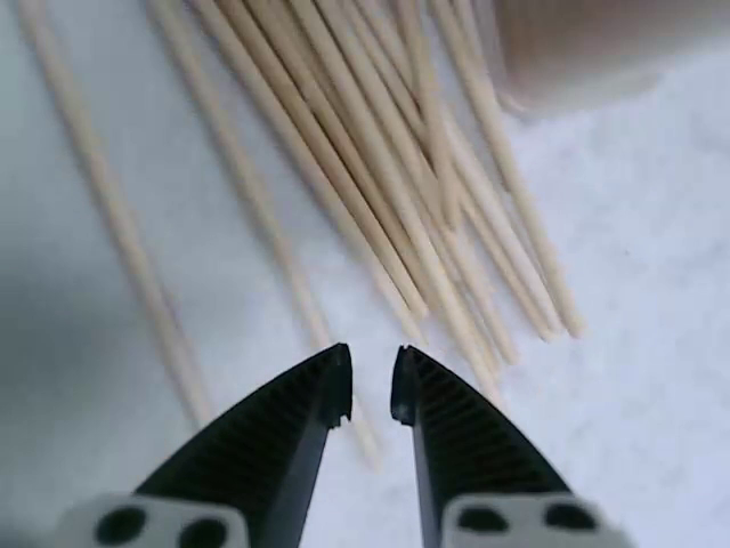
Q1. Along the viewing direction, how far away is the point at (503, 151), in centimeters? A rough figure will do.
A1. Approx. 18 centimeters.

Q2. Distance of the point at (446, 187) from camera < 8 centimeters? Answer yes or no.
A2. No.

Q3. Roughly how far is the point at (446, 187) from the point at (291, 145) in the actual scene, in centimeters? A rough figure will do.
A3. Approx. 5 centimeters.

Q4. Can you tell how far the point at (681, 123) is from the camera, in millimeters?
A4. Approx. 204 millimeters.

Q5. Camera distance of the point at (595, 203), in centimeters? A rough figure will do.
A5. Approx. 20 centimeters.

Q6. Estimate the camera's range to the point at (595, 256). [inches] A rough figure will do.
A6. Approx. 8 inches.

